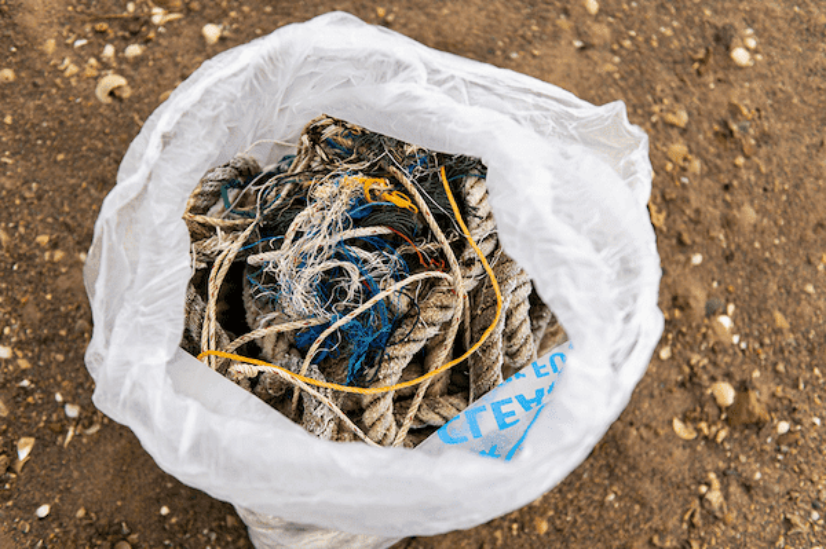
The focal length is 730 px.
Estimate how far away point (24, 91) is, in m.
0.767
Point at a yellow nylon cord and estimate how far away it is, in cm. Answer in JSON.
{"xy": [410, 381], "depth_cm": 55.1}
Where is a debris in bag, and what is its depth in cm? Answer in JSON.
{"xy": [358, 286], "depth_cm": 59.7}
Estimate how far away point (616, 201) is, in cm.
51.5
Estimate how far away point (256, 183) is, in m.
0.655
